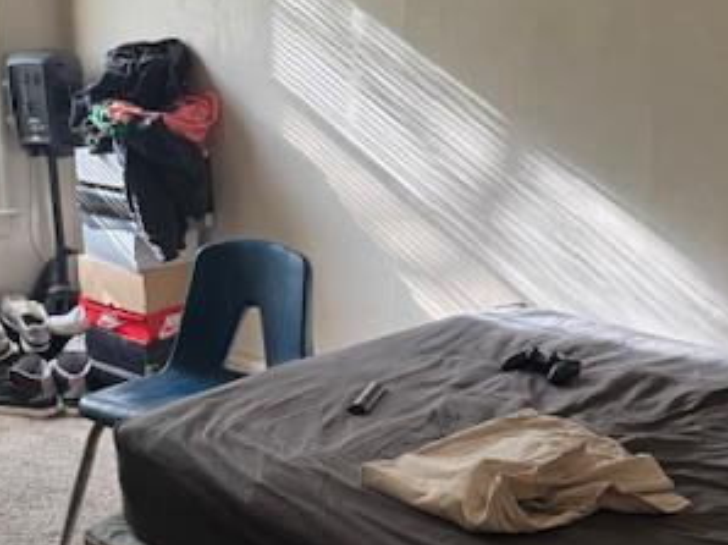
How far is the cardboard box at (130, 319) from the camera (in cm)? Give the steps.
Edges: (78, 309), (181, 317)
Real size across the line of sight ≈ 37.6 cm
Apparent size = √((181 − 78)² + (317 − 309)²) = 103 px
Focal length ≈ 1090 px
Depth = focal length × real size / apparent size = 1090 × 37.6 / 103 = 397.9 cm
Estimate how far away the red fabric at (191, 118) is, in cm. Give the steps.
Edges: (210, 87), (182, 139)
Real size across the line of sight ≈ 21.2 cm
Apparent size = √((210 − 182)² + (139 − 87)²) = 59 px
Depth = focal length × real size / apparent size = 1090 × 21.2 / 59 = 391.7 cm
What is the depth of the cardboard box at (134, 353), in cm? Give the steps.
Edges: (85, 343), (171, 351)
Real size across the line of sight ≈ 31.6 cm
Apparent size = √((171 − 85)² + (351 − 343)²) = 86 px
Depth = focal length × real size / apparent size = 1090 × 31.6 / 86 = 400.5 cm
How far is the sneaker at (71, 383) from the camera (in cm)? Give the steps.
Edges: (67, 348), (69, 411)
Real size across the line of sight ≈ 23.3 cm
Apparent size = √((69 − 67)² + (411 − 348)²) = 63 px
Depth = focal length × real size / apparent size = 1090 × 23.3 / 63 = 403.1 cm
